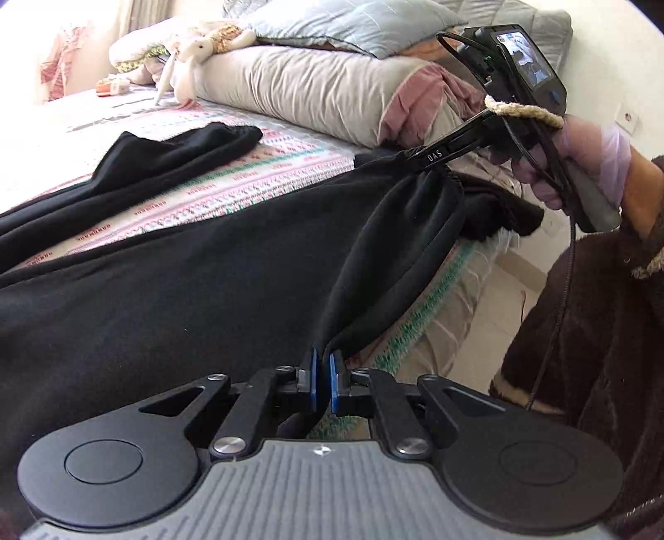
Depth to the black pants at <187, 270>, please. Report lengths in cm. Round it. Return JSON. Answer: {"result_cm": 21}
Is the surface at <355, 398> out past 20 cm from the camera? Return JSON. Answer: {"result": false}
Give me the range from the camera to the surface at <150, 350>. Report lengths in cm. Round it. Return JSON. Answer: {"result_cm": 16}
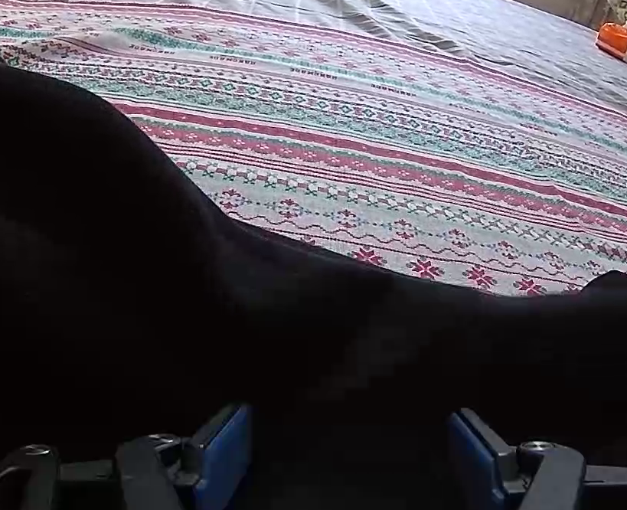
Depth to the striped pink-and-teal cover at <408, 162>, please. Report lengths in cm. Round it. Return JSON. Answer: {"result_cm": 37}
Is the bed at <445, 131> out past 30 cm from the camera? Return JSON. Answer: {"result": true}
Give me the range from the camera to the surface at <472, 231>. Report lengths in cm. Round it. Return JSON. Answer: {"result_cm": 31}
